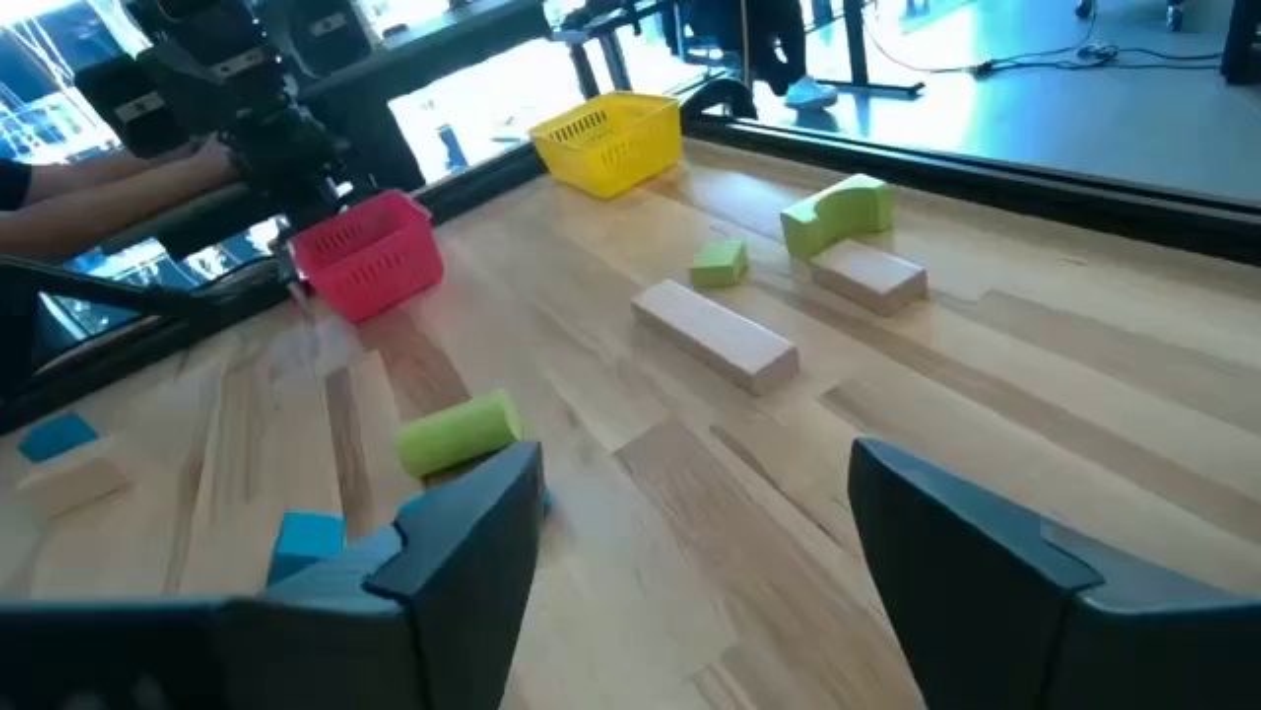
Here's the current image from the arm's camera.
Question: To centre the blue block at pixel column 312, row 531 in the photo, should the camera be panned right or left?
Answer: Left.

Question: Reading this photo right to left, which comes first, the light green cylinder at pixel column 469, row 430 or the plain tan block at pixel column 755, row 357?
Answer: The plain tan block.

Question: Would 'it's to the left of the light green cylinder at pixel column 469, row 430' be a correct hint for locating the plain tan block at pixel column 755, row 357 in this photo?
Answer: No.

